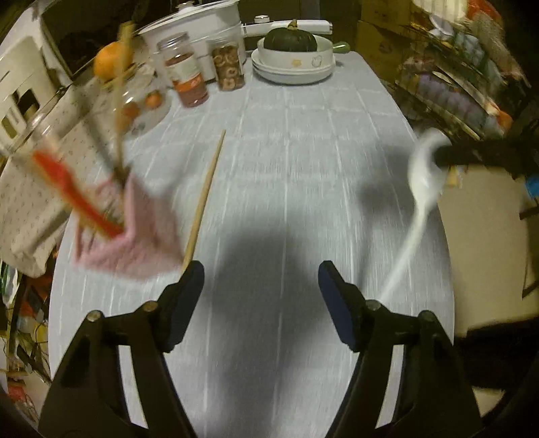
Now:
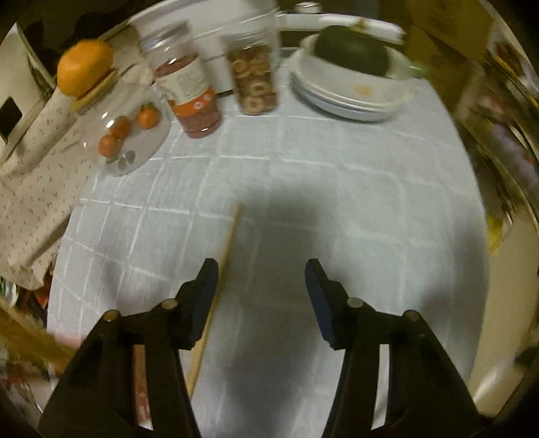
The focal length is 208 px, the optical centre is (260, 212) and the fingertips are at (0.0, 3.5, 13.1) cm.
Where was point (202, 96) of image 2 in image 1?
[196, 78]
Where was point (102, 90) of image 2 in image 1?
[127, 76]
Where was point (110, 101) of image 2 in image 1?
[130, 85]
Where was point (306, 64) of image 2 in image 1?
[260, 54]
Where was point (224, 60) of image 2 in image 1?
[209, 57]
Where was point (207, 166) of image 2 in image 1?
[200, 119]
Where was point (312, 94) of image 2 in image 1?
[265, 71]
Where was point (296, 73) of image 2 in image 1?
[254, 61]
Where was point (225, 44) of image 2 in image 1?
[209, 46]
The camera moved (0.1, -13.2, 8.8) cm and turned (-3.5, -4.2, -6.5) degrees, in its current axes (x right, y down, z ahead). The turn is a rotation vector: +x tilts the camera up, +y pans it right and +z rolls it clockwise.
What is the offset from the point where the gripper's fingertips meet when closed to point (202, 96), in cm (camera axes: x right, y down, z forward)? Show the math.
Match in image 1: (196, 78)
Lens distortion: too large to triangulate
Estimated depth ~ 19.8 cm
Right of the camera ~ -6.4 cm
Down from the camera ~ -12.8 cm
Offset = (right, down, depth) - fingertips = (-6.4, -12.8, 19.8) - (0.0, 3.5, 13.1) = (-6.4, -16.3, 6.7) cm
Would the fingertips close on that exact spot? no
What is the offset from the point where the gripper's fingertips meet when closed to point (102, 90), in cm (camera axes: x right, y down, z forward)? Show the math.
Match in image 1: (127, 76)
Lens distortion: large, but it mostly cancels out here
Without the rotation = (127, 76) rotated by (3.5, 4.2, 6.5) degrees = (159, 50)
Shift in x = 159 - 102 = 57 px
Pixels from centre = 159 - 260 = -101 px
Depth = (focal length * move right - pixels from centre * move ahead) / shift = (208 * 0.1 - (-101) * 8.8) / 57 = (20.8 - (-888.8)) / 57 = 909.6 / 57 = 16.0 cm
Right of the camera ~ -18.9 cm
Down from the camera ~ -14.6 cm
Offset = (right, down, depth) - fingertips = (-18.9, -14.6, 16.0) - (0.0, 3.5, 13.1) = (-18.9, -18.1, 2.9) cm
Would the fingertips close on that exact spot? no
